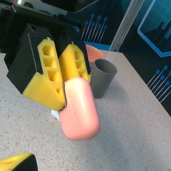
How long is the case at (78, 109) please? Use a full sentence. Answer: Tip to tip, the case at (78, 109) measures about 0.057 meters.
